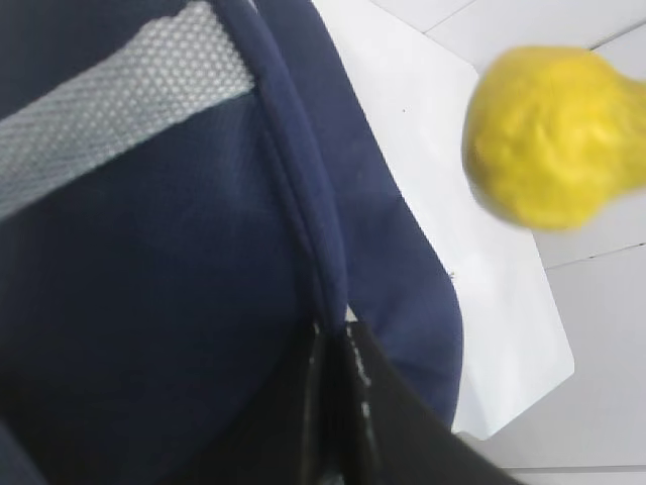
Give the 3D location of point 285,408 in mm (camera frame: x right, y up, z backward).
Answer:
(-6, -29, -80)

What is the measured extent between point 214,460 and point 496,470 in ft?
0.12

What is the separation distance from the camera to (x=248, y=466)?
0.06 m

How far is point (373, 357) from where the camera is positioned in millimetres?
97

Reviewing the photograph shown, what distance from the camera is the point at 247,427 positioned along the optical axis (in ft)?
0.24

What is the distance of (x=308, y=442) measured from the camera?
0.235ft

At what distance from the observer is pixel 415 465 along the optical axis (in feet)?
0.21

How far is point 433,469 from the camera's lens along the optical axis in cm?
6.3

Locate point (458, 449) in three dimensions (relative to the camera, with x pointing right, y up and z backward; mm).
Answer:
(19, -31, -69)

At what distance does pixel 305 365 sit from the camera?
9.3 centimetres

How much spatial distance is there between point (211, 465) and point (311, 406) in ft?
0.07

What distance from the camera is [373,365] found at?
0.307 ft

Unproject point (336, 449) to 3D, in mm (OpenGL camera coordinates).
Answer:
(3, -46, -102)

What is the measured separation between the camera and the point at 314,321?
0.370 feet
